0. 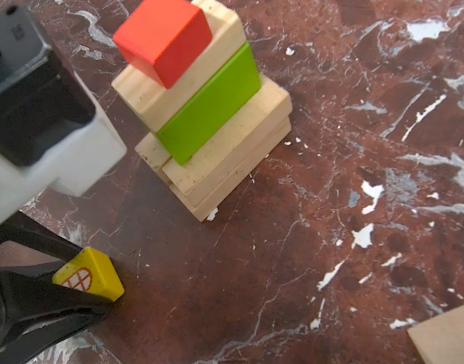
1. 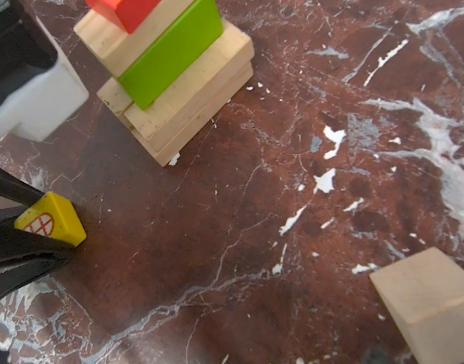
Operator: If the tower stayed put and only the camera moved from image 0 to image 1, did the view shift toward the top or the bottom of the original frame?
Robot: the bottom
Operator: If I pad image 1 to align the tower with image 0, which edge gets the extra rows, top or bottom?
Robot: top
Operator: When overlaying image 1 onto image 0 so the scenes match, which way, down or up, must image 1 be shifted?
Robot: down
